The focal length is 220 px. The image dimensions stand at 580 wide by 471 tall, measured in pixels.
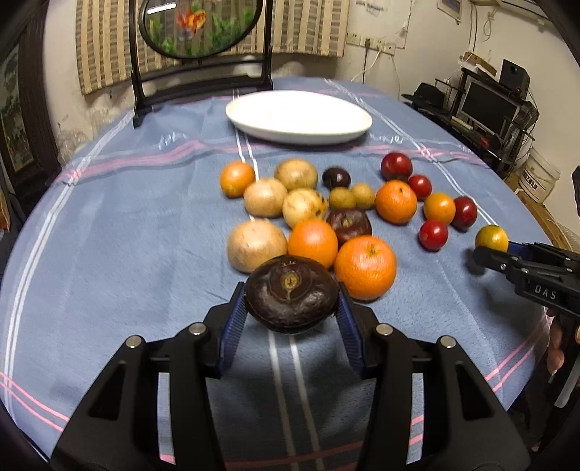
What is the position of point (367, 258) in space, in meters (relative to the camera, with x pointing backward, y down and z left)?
(-0.139, 0.019, -0.051)

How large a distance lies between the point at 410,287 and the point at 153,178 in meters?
0.309

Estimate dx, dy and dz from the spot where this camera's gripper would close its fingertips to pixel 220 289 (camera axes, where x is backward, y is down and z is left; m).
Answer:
(-0.024, 0.009, 0.051)

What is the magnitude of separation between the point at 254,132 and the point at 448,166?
330 mm

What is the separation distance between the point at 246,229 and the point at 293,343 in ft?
0.283

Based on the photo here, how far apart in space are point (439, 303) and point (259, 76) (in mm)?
607

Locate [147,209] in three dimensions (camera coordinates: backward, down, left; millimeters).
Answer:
(-206, -22, 154)

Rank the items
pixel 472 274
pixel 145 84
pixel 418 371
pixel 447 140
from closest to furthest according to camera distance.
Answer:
pixel 418 371, pixel 472 274, pixel 447 140, pixel 145 84

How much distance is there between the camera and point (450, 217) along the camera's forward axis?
0.196 meters

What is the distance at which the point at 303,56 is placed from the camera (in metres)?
0.936

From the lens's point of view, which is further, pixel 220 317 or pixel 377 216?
pixel 377 216

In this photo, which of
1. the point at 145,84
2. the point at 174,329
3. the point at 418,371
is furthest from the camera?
the point at 145,84

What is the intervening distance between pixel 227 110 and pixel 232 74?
2.960 ft

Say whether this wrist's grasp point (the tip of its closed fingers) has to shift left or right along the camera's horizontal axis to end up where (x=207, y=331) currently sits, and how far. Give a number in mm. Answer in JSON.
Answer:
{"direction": "left", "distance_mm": 30}

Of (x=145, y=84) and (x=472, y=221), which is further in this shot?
(x=145, y=84)

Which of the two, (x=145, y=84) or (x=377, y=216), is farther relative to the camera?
(x=145, y=84)

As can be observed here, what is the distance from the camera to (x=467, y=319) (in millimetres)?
136

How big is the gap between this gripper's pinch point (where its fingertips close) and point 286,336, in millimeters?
35

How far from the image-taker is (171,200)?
0.710 feet

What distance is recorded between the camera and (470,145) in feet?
2.545

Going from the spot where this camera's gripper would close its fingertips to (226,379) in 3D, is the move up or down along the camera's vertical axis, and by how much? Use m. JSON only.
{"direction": "down", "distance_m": 0.057}

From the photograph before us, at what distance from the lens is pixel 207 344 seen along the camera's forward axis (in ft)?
0.229

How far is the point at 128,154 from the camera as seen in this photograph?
28.6cm

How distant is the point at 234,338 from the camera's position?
3.34 inches

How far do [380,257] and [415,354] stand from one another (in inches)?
3.21

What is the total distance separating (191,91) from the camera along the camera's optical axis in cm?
44.6

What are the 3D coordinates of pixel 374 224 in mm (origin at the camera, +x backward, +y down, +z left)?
(-210, -5, -84)
